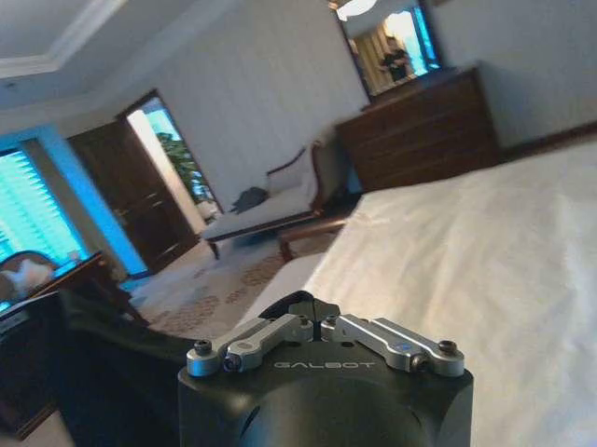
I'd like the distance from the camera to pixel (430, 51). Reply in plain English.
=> The range from the camera to pixel (430, 51) is 293.1 cm.
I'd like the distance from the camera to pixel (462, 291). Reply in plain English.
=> The range from the camera to pixel (462, 291) is 83.9 cm.
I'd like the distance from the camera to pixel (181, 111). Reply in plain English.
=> The range from the camera to pixel (181, 111) is 430.8 cm.
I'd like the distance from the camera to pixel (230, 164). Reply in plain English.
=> The range from the camera to pixel (230, 164) is 436.9 cm.
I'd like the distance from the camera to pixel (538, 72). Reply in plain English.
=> The range from the camera to pixel (538, 72) is 272.3 cm.
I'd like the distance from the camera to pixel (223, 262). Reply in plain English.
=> The range from the camera to pixel (223, 262) is 408.0 cm.
